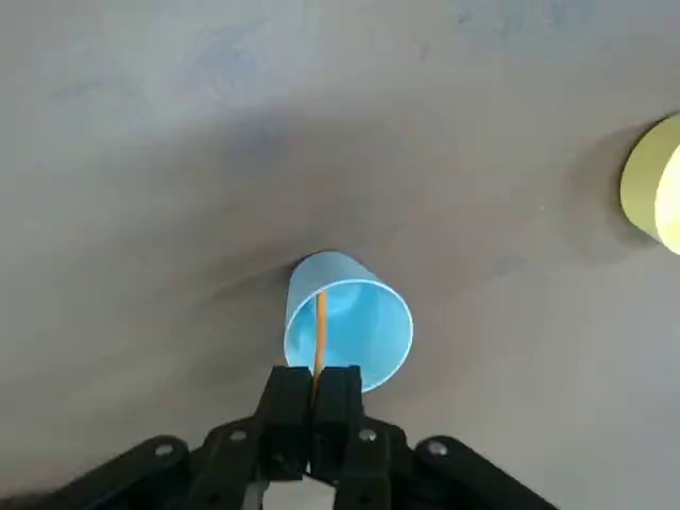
The scene depth at the point at (575, 83) is 30 centimetres.
Of the point at (213, 342) and the point at (421, 414), nearest the camera position is the point at (213, 342).
In the real scene, the point at (94, 120) and the point at (421, 414) are separated by 35 centimetres, point to point.
The distance between the lens and the point at (11, 243) is 25 centimetres.
As the crow flies, the point at (80, 104) to the point at (397, 339) is 23 centimetres.
In this image, the depth of the point at (397, 339) is roughly 26 centimetres.
